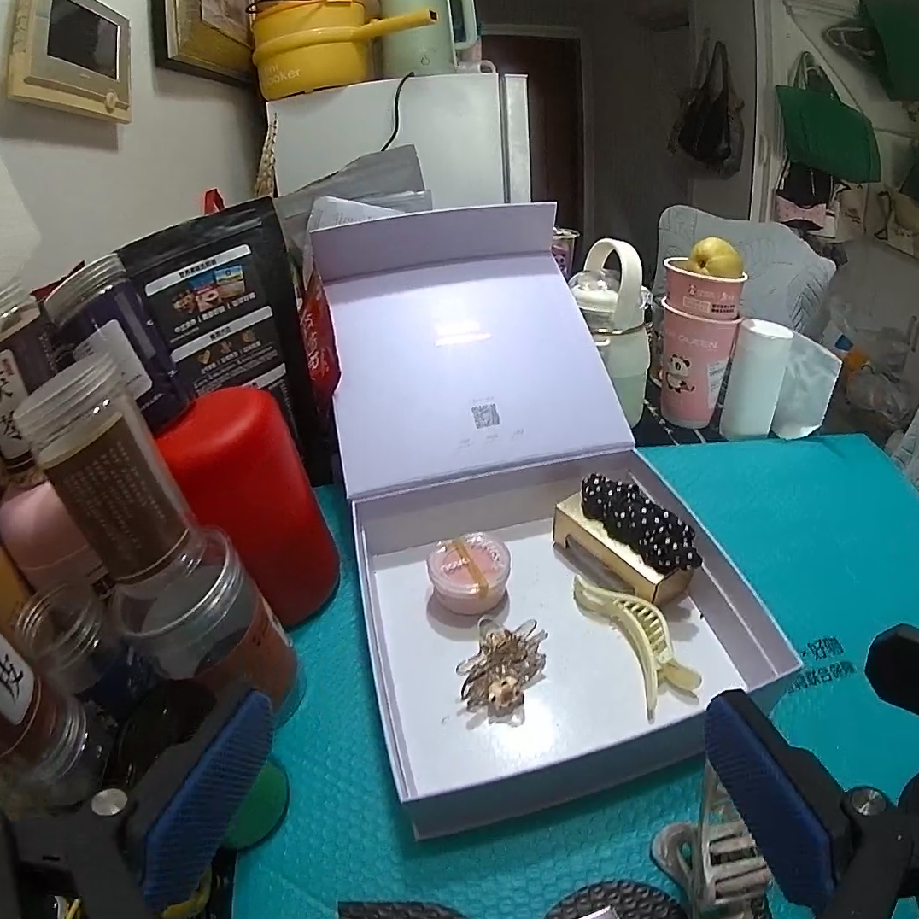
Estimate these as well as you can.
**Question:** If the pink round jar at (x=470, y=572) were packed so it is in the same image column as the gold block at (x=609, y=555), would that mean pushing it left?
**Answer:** No

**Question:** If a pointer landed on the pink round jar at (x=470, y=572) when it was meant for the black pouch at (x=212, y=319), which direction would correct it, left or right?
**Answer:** Left

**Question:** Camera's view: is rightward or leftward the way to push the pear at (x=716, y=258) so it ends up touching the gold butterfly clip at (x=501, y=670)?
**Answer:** Leftward

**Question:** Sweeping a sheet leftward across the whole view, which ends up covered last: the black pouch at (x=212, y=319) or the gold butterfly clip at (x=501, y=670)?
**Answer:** The black pouch

